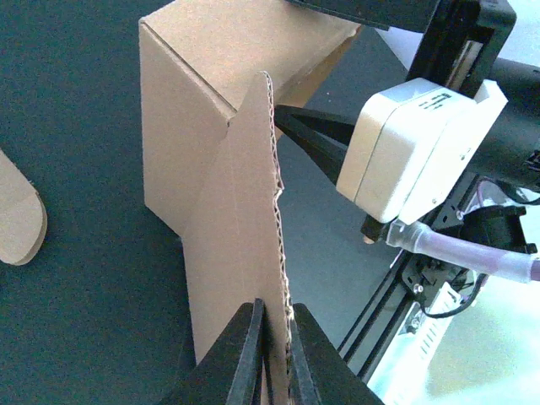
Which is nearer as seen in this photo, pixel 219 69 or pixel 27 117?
pixel 219 69

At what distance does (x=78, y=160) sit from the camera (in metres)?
0.35

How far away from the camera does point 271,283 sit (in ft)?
0.30

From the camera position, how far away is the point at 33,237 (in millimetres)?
304

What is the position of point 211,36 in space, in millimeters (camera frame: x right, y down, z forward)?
(-27, -76, 150)

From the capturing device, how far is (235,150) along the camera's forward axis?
138mm

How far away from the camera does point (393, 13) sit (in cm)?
13.6

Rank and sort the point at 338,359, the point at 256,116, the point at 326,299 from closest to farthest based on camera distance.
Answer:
the point at 338,359 < the point at 256,116 < the point at 326,299

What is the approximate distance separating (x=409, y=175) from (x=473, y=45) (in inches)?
2.89

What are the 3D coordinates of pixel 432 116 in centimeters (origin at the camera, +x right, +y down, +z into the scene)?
(5.3, -2.9, 10.8)

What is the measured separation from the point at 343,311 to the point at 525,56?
1.783ft

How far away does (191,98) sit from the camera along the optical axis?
0.16 metres

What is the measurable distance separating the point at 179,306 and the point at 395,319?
0.30 m

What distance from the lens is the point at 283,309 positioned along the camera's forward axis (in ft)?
0.26

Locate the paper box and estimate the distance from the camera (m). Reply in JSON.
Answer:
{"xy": [194, 134], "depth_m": 0.180}

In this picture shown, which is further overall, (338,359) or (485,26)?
(485,26)

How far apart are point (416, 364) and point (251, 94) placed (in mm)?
488

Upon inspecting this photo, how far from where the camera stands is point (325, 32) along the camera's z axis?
17.2 centimetres
